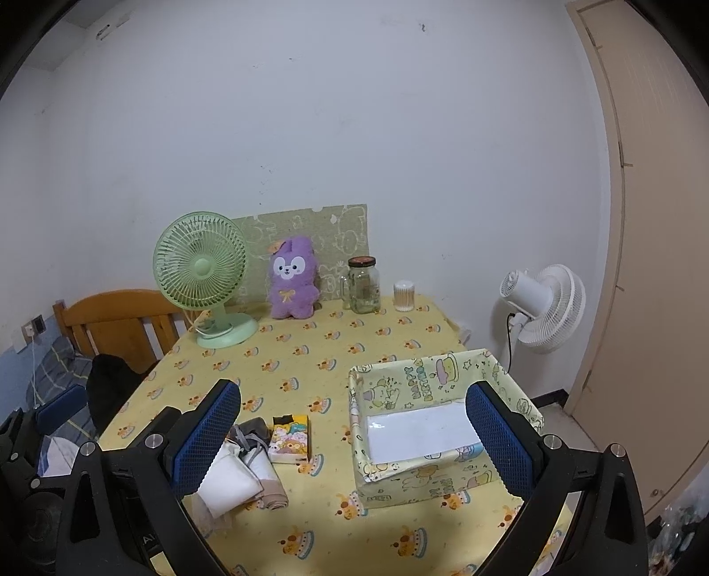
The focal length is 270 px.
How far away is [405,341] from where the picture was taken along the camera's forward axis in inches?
22.67

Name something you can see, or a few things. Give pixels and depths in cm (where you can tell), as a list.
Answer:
- white floor fan (545, 306): 65.7 cm
- door (656, 266)
- paper-covered box (443, 426): 33.6 cm

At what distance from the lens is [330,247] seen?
774 millimetres

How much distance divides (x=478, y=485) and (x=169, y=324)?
97.7 cm

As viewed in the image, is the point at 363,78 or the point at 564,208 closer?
the point at 363,78

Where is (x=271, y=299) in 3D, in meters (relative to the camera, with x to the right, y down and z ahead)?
(-0.221, -0.017, 0.721)

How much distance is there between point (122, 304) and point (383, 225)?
978mm

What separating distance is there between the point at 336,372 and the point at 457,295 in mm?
536

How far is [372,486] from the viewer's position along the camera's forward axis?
0.205 metres

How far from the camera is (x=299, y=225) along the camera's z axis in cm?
74.4

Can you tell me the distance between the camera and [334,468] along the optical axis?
0.301m

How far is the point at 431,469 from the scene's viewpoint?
0.206 metres

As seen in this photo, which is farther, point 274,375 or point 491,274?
point 491,274

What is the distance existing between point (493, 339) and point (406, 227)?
540 millimetres

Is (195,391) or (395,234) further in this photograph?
(395,234)

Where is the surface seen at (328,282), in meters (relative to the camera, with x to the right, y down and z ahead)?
(-0.073, -0.068, 0.813)

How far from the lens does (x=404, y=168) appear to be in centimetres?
69.5

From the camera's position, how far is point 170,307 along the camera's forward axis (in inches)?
30.50
